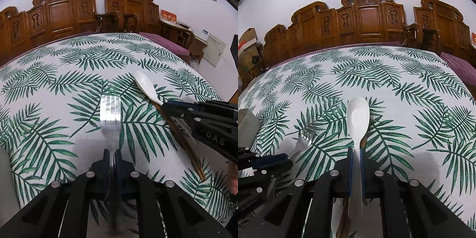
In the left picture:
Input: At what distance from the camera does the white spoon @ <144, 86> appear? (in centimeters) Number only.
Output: 17.7
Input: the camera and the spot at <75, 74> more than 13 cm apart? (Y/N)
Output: Y
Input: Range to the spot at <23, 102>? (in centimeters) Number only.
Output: 16.4
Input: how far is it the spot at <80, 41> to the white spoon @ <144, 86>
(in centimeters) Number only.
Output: 37.8
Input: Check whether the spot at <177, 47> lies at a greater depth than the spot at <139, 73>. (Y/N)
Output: Y
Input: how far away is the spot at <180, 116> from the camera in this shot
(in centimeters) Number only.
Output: 12.8
